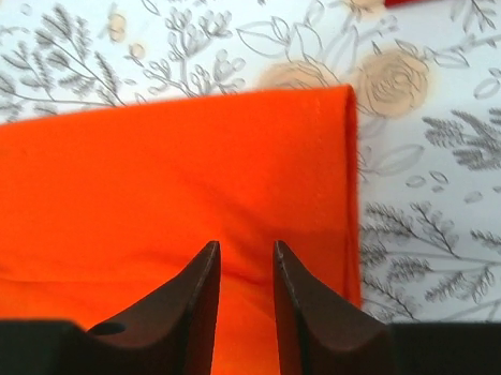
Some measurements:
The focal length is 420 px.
1. Is the orange cloth at (x=63, y=215) still farther away than 1.5 inches along the line the tool tip is pointing?
Yep
2. distance left right from fingers to the orange cloth at (x=63, y=215)?
Left by 4.1 inches
